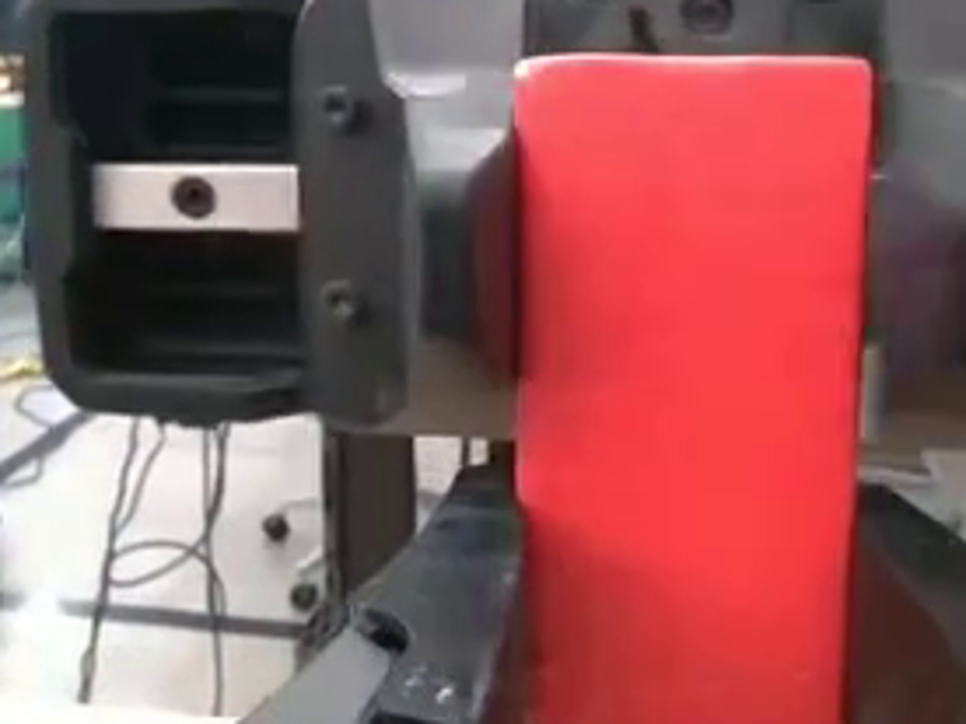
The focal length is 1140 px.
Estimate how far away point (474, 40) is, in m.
0.139
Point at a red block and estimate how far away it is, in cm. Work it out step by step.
Location: (698, 159)
Endpoints: (526, 512), (852, 512)
Apparent span = 852 - 526 = 326 px
Physical span: about 2.9 cm
Depth = focal length * physical span / apparent span = 1140 * 2.9 / 326 = 10.1 cm
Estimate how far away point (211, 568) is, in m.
2.720
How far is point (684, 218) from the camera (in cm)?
9.9
